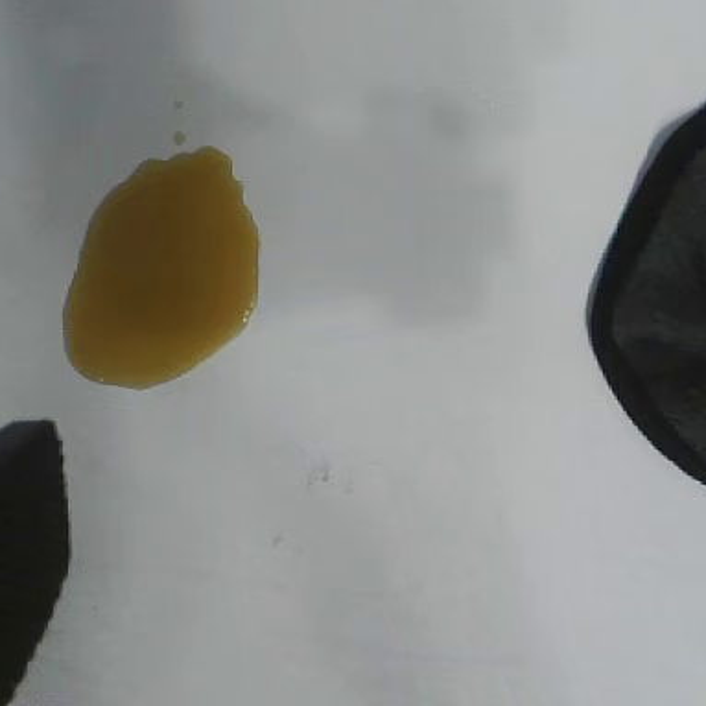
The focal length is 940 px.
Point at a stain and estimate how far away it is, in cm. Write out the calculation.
Position in the image: (164, 282)
Endpoints: (162, 161), (162, 382)
Size in pixels = 382 − 161 = 221 px
Physical size ≈ 6.4 cm
Distance = focal length × physical size ÷ size in pixels = 940 × 6.4 ÷ 221 = 27.2 cm
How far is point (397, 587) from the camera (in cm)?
26.9
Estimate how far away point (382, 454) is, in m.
0.270
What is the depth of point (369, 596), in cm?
27.1
